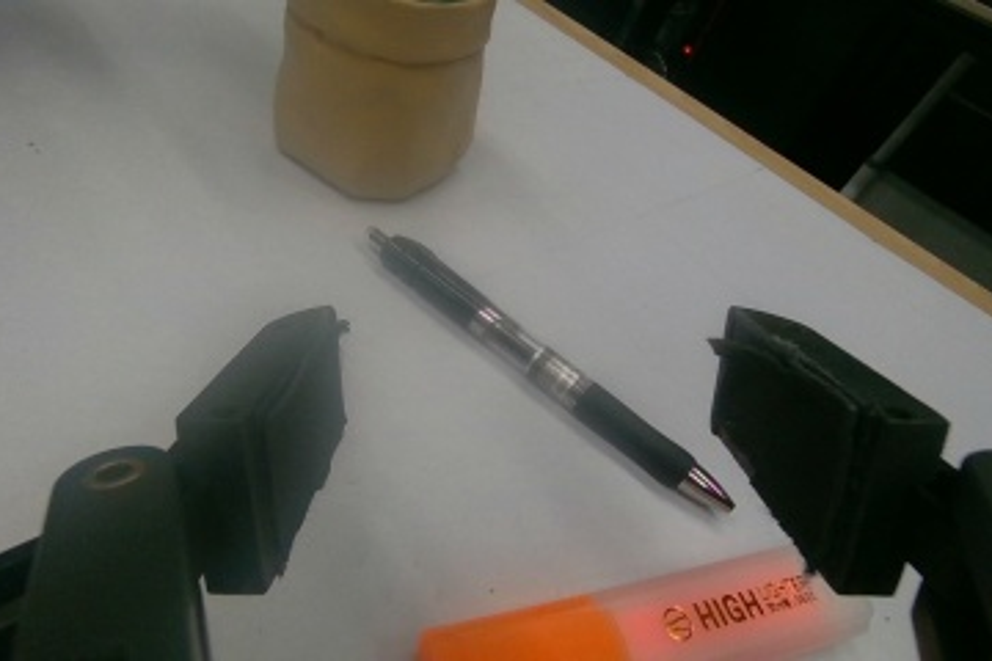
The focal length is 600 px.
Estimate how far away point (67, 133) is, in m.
0.216
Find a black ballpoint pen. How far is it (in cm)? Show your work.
Position in the image: (546, 373)
Edge pixels: (370, 230), (727, 511)
Apparent size = sqrt((727 - 370)**2 + (511 - 230)**2) = 454 px
Real size ~ 14.8 cm
Distance from the camera = focal length * real size / apparent size = 600 * 14.8 / 454 = 19.6 cm
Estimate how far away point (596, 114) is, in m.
0.370
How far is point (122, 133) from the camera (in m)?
0.225
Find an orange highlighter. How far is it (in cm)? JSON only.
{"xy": [629, 615], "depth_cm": 13.4}
